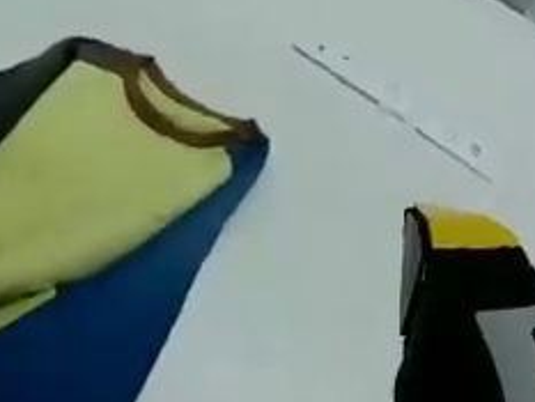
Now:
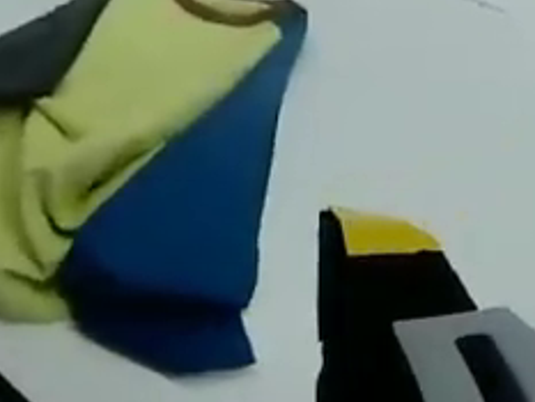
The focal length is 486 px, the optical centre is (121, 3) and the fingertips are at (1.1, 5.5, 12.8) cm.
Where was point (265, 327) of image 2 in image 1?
out of view
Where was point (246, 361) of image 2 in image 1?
out of view
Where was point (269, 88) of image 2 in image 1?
[198, 237]
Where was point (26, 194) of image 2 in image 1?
out of view
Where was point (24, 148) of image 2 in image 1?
out of view
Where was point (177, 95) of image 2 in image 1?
[98, 218]
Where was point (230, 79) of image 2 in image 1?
[162, 212]
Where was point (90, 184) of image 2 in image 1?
out of view
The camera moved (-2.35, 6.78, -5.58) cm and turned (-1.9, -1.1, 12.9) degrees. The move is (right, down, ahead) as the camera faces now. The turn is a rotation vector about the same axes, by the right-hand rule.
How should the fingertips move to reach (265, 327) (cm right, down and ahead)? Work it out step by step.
In image 1: out of view, so can't triangulate
Depth ~ 21.8 cm
Right of the camera ~ 8.0 cm
Down from the camera ~ 18.0 cm
From the fingertips = (right, down, depth) - fingertips = (8.0, 18.0, 21.8) - (1.1, 5.5, 12.8) = (6.9, 12.5, 9.0) cm
Would the fingertips close on that exact spot? no
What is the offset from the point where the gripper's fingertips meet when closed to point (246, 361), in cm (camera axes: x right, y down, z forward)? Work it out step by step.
In image 1: out of view, so can't triangulate
Depth ~ 19.7 cm
Right of the camera ~ 6.5 cm
Down from the camera ~ 18.7 cm
From the fingertips = (right, down, depth) - fingertips = (6.5, 18.7, 19.7) - (1.1, 5.5, 12.8) = (5.4, 13.2, 6.9) cm
Would the fingertips close on that exact spot? no
